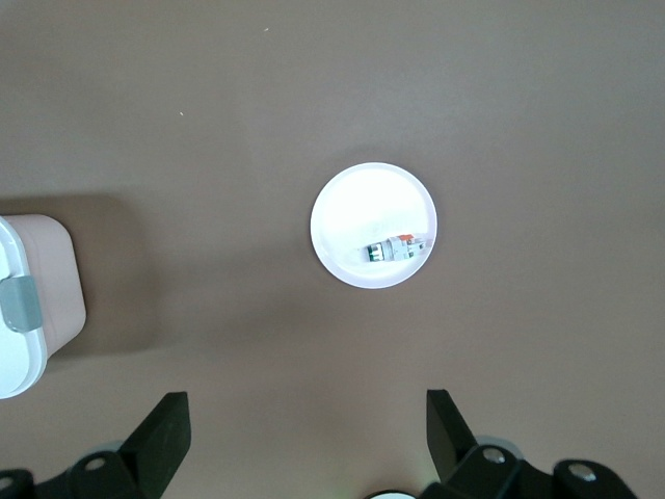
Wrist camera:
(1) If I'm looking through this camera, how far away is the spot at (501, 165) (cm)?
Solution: 58.9
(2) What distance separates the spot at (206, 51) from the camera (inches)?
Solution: 22.0
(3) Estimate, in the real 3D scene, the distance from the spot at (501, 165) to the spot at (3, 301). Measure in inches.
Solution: 26.1
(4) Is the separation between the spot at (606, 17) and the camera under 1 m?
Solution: yes
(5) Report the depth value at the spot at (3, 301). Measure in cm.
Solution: 45.4
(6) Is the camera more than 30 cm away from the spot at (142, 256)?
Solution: yes
